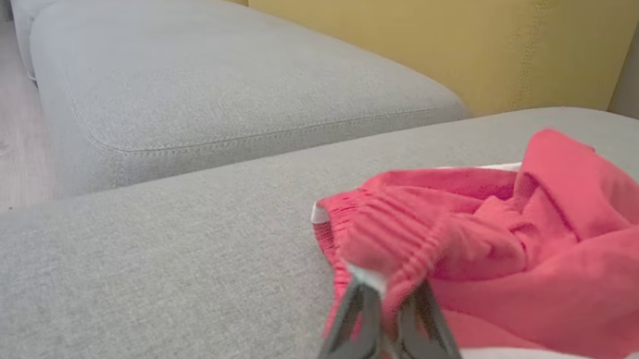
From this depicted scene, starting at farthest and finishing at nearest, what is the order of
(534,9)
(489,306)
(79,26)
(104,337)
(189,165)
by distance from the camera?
(79,26)
(534,9)
(189,165)
(104,337)
(489,306)

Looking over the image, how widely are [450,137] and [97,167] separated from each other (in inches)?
14.72

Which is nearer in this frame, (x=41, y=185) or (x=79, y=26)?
(x=79, y=26)

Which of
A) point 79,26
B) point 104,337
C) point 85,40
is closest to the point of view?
point 104,337

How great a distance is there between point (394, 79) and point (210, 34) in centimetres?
33.8

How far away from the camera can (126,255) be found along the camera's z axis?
24.9 cm

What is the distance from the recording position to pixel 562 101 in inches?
29.56

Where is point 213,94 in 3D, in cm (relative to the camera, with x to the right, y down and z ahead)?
(-12.7, -10.1, 60.1)

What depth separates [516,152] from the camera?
1.368 ft

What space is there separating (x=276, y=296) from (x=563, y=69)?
0.696 metres

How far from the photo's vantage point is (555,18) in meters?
0.673

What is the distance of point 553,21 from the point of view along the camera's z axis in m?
0.676

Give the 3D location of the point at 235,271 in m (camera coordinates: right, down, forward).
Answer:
(-0.042, 0.047, 0.232)

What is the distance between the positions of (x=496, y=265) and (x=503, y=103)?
0.680 meters

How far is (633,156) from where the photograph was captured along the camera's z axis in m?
0.428

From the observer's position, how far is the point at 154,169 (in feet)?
1.681

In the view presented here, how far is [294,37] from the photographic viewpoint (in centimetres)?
93.2

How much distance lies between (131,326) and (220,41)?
68.7 cm

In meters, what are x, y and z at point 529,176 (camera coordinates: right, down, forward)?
(0.096, -0.002, 0.199)

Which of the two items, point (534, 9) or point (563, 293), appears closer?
point (563, 293)

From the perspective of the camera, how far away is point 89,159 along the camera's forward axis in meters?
0.536

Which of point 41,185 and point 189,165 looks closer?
point 189,165

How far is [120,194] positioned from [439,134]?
0.292m
